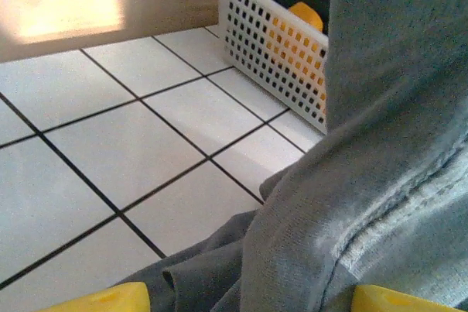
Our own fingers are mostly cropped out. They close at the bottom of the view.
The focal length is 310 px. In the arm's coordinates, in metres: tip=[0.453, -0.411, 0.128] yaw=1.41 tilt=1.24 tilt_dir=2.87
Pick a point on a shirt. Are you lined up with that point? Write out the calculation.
Shirt: pixel (371, 178)
Going straight down, the gripper lands at: (250, 299)
Gap right in the image ≈ 0.014 m
Gap up in the image ≈ 0.011 m
Image right, in the arm's axes = (cos(yaw), sin(yaw)) = (cos(1.41), sin(1.41)) = (0.160, 0.987)
Image up, in the arm's axes = (-sin(yaw), cos(yaw)) = (-0.987, 0.160)
Move = gap right × image right + gap up × image up = 0.014 × (0.160, 0.987) + 0.011 × (-0.987, 0.160) = (-0.009, 0.016) m
Goal = tip + move = (0.453, -0.411) + (-0.009, 0.016) = (0.444, -0.395) m
Distance to move = √((-0.009)² + 0.016²) = 0.018 m
Lined up (within 0.02 m)? 0.018 < 0.02, so yes
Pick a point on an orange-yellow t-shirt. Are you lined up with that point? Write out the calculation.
Orange-yellow t-shirt: pixel (305, 15)
Going straight down, the gripper lands at: (250, 299)
Gap right in the image ≈ 0.057 m
Gap up in the image ≈ 0.295 m
Image right, in the arm's axes = (cos(yaw), sin(yaw)) = (cos(1.41), sin(1.41)) = (0.160, 0.987)
Image up, in the arm's axes = (-sin(yaw), cos(yaw)) = (-0.987, 0.160)
Move = gap right × image right + gap up × image up = 0.057 × (0.160, 0.987) + 0.295 × (-0.987, 0.160) = (-0.282, 0.103) m
Goal = tip + move = (0.453, -0.411) + (-0.282, 0.103) = (0.171, -0.308) m
Distance to move = √((-0.282)² + 0.103²) = 0.300 m
Lined up (within 0.02 m)? 0.300 ≥ 0.02, so no
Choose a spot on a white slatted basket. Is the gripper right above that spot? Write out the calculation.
White slatted basket: pixel (271, 54)
Going straight down, the gripper lands at: (250, 299)
Gap right in the image ≈ 0.041 m
Gap up in the image ≈ 0.312 m
Image right, in the arm's axes = (cos(yaw), sin(yaw)) = (cos(1.41), sin(1.41)) = (0.160, 0.987)
Image up, in the arm's axes = (-sin(yaw), cos(yaw)) = (-0.987, 0.160)
Move = gap right × image right + gap up × image up = 0.041 × (0.160, 0.987) + 0.312 × (-0.987, 0.160) = (-0.301, 0.090) m
Goal = tip + move = (0.453, -0.411) + (-0.301, 0.090) = (0.152, -0.321) m
Distance to move = √((-0.301)² + 0.090²) = 0.314 m
Lined up (within 0.02 m)? 0.314 ≥ 0.02, so no
